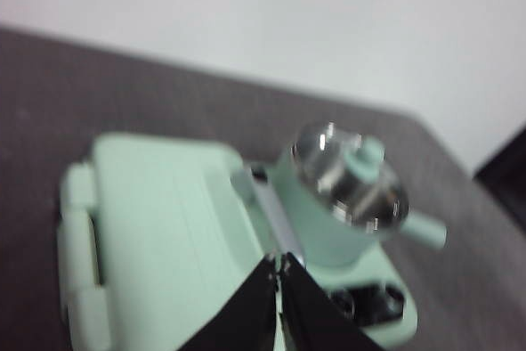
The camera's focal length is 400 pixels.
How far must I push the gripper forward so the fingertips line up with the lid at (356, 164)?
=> 315 mm
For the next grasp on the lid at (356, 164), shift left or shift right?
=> right
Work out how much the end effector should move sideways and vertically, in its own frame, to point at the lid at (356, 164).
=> right by 85 mm, down by 80 mm
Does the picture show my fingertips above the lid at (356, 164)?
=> no
